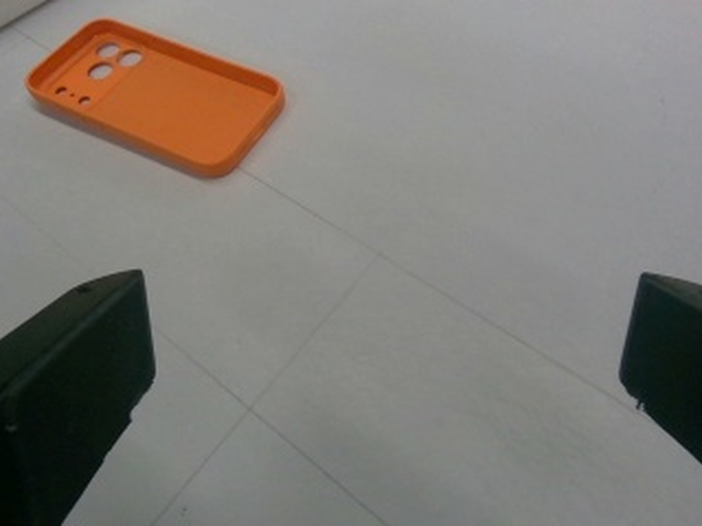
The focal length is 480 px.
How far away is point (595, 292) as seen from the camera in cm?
21.7

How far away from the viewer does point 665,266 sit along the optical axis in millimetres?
221

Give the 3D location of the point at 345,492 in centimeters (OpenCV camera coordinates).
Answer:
(-0.2, 8.8, 18.2)

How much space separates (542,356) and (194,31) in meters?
0.30

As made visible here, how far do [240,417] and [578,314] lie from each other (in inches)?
6.01

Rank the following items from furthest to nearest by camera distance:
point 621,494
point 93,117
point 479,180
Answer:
point 93,117, point 479,180, point 621,494

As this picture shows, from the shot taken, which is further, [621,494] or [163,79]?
[163,79]

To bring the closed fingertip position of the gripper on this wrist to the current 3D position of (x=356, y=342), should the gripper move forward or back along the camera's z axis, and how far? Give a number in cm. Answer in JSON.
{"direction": "forward", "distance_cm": 9.8}

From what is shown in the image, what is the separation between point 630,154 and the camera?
0.25m

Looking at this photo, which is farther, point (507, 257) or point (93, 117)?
point (93, 117)

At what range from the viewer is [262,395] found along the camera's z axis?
201 mm

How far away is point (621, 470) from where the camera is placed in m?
0.18

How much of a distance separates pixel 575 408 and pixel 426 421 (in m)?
0.06

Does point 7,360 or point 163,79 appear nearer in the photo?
point 7,360

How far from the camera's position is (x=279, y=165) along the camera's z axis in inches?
10.28

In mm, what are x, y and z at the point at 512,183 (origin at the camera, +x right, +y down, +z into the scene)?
(83, -41, 248)

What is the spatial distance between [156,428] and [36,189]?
0.16 m

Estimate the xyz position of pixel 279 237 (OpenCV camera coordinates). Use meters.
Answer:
(-0.036, -0.013, 0.238)

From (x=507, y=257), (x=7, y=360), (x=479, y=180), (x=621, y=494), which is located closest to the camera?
(x=7, y=360)

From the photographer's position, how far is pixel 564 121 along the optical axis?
0.27m

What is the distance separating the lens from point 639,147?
0.26 meters

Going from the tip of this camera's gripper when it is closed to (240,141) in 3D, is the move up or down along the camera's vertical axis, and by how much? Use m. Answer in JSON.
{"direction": "up", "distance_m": 0.072}

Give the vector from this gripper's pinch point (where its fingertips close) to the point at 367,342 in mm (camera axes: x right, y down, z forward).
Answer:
(1, 29, 98)

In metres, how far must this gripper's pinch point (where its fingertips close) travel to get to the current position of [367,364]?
0.10

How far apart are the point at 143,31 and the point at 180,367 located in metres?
0.23

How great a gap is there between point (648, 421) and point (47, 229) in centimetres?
29.5

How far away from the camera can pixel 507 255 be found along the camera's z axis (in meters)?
0.23
